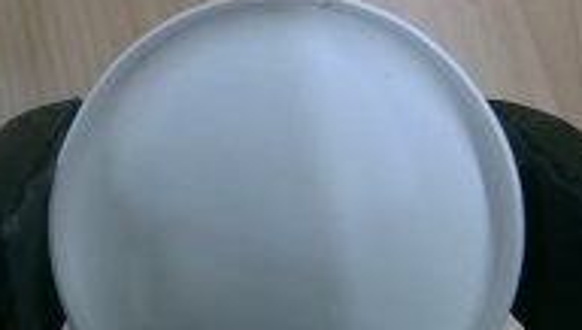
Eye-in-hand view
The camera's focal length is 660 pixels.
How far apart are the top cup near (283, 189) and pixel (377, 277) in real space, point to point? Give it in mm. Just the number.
15
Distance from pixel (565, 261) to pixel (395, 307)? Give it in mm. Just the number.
20
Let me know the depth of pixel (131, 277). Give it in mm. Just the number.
78
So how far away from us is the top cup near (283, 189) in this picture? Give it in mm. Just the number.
80
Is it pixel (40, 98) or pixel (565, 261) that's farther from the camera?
pixel (40, 98)
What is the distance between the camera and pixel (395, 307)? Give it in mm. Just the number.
80
